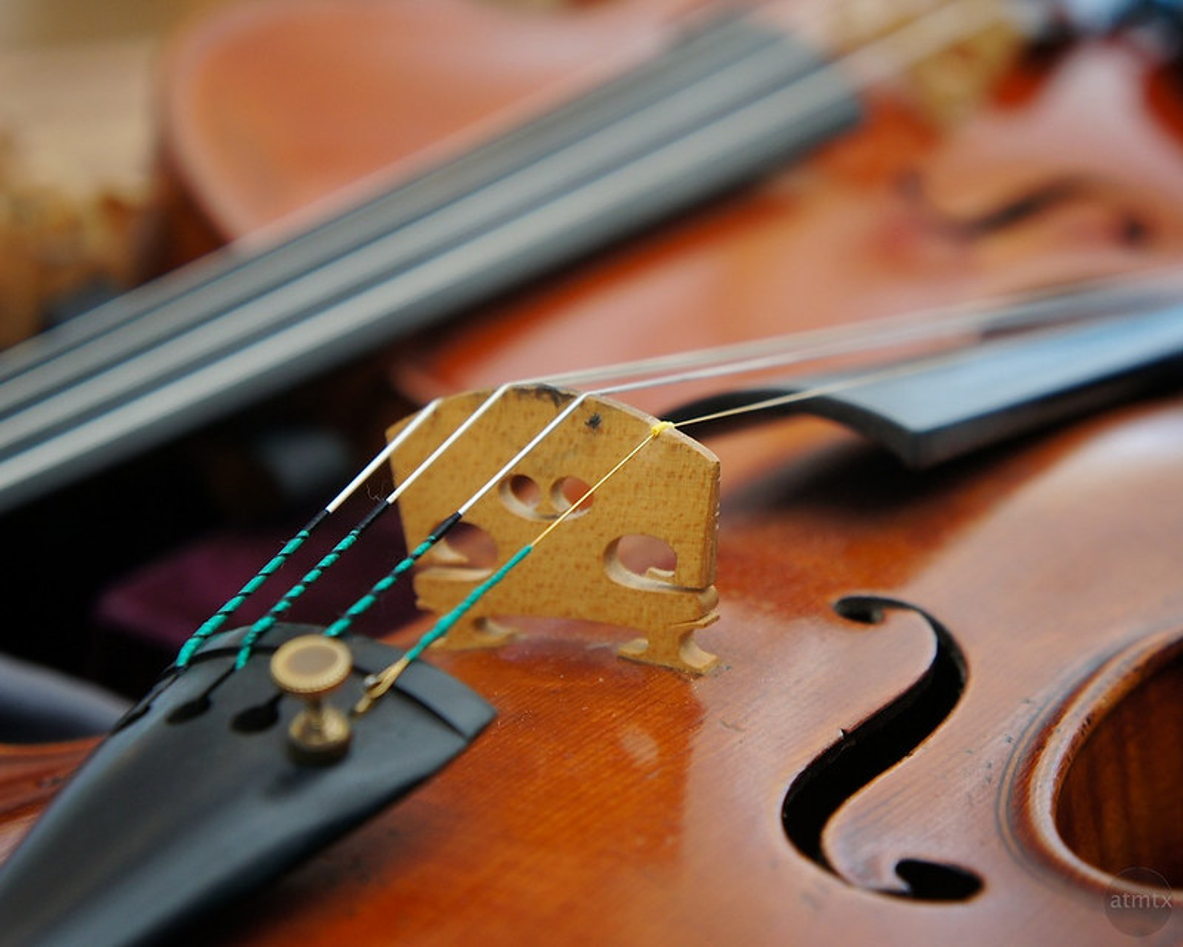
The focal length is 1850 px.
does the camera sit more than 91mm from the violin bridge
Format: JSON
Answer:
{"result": true}
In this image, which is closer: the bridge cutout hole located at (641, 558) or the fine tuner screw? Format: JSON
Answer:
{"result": "fine tuner screw"}
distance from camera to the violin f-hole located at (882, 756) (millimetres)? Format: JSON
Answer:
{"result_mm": 203}
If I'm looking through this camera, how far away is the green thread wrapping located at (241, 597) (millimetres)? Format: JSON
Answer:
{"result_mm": 192}
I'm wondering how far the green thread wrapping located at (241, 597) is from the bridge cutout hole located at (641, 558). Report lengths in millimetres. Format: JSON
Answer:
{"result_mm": 58}
